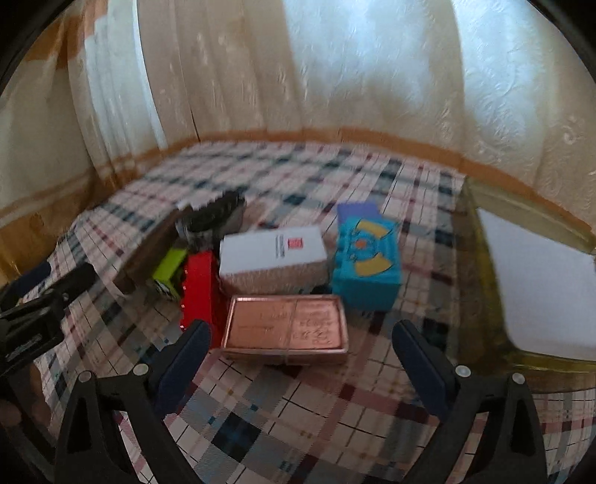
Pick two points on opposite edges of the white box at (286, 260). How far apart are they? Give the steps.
Real size: about 7.7 cm
Endpoints: (220, 266), (330, 257)
Size in the image = sqrt((330 - 220)^2 + (266 - 257)^2) = 110 px
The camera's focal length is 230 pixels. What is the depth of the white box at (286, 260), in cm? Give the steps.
Distance from the camera = focal length * real size / size in the image = 230 * 7.7 / 110 = 16.1 cm
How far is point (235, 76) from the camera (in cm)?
34.0
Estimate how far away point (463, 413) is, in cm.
4.1
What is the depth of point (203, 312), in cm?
12.4
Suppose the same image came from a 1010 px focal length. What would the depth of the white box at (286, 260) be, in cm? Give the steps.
Distance from the camera = focal length * real size / size in the image = 1010 * 7.7 / 110 = 70.7 cm
